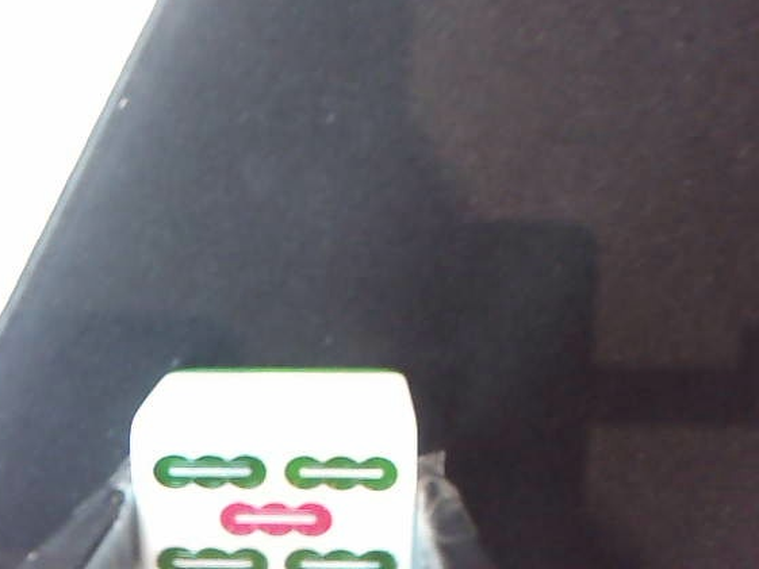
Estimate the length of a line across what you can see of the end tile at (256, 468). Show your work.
Actual span ≈ 4.3 cm
Edges: (131, 468), (416, 468)
Apparent span = 416 − 131 = 285 px
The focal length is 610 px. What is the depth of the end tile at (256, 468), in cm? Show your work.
Depth = focal length × actual span ÷ apparent span = 610 × 4.3 ÷ 285 = 9.2 cm
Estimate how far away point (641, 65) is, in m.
0.101
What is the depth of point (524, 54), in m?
0.101
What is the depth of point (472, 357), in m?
0.110
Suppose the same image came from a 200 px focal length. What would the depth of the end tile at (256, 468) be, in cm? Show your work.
Depth = focal length × actual span ÷ apparent span = 200 × 4.3 ÷ 285 = 3.0 cm
